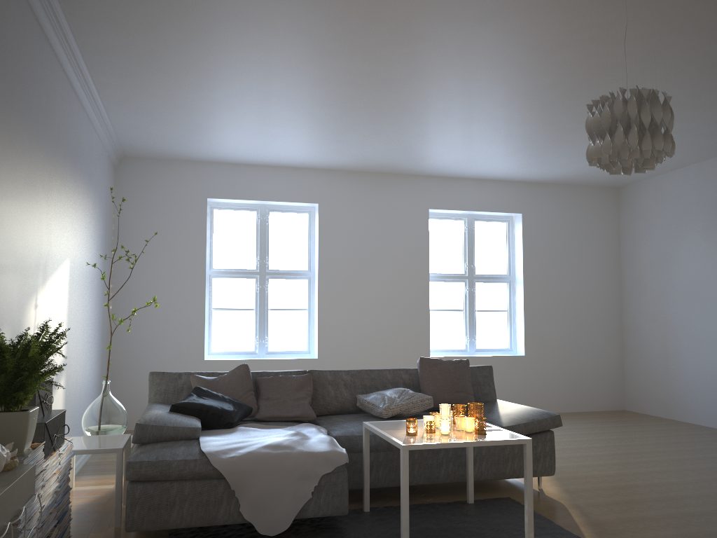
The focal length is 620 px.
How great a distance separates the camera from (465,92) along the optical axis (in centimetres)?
462

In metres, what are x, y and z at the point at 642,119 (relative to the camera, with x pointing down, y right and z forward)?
(-0.65, 1.16, 2.53)

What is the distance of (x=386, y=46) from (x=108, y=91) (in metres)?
2.17

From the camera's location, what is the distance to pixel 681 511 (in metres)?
3.56

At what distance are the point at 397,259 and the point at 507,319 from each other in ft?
5.51

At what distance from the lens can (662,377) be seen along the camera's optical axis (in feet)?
23.3

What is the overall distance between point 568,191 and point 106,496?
20.3ft

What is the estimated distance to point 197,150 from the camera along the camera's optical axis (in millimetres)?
6192

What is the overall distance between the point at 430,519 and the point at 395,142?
3624 millimetres

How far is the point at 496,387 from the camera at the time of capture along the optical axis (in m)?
7.29

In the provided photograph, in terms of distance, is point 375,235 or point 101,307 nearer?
point 101,307

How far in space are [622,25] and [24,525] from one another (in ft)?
12.6

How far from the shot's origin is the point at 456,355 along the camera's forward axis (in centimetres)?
739

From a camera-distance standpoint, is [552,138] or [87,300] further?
[552,138]

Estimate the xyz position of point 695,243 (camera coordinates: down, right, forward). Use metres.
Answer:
(-0.38, 3.62, 6.67)

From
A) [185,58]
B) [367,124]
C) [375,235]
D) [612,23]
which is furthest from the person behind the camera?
[375,235]

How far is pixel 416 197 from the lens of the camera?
721 cm

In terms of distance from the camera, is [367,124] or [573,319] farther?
[573,319]

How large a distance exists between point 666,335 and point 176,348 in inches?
214

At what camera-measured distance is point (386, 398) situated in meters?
4.16

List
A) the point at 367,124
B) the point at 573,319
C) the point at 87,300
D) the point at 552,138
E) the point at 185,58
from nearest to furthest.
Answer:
the point at 185,58, the point at 87,300, the point at 367,124, the point at 552,138, the point at 573,319

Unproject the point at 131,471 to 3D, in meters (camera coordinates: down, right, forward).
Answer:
(0.91, -1.07, 2.93)

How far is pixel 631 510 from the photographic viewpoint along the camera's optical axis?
357cm
